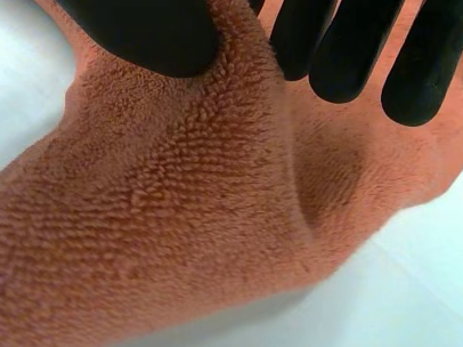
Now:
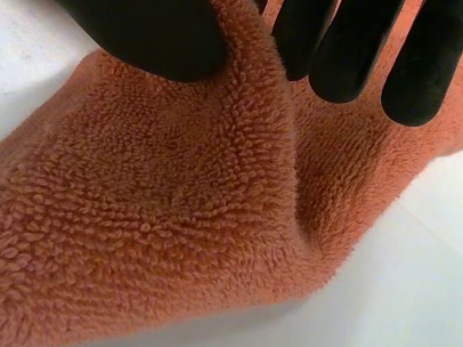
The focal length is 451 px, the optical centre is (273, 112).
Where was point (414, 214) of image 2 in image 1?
[389, 260]
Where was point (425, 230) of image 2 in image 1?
[399, 275]
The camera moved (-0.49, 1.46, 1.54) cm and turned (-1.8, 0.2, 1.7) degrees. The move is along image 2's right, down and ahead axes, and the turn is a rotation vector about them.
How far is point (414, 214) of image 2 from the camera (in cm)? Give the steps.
Match in image 1: (389, 260)
Lens distortion: small
Corrected for the turn = (389, 260) rotated by (1.8, -0.2, -1.7) degrees = (390, 241)
Shift in y = 241 - 214 = 27 px
Pixels from centre = 241 - 112 = 129 px
Depth = (focal length * move down - pixels from centre * move ahead) / shift = (451 * 1.46 - 129 * 1.54) / 27 = (658.46 - 198.66) / 27 = 459.8 / 27 = 17.0 cm
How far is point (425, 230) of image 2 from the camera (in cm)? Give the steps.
Match in image 1: (399, 275)
Lens distortion: small
Corrected for the turn = (399, 275) rotated by (1.8, -0.2, -1.7) degrees = (400, 255)
Shift in x = 400 - 425 = -25 px
Pixels from centre = 400 - 273 = 127 px
Depth = (focal length * move right - pixels from centre * move ahead) / shift = (451 * (-0.49) - 127 * 1.54) / (-25) = (-220.99 - 195.58) / (-25) = -416.57 / (-25) = 16.7 cm
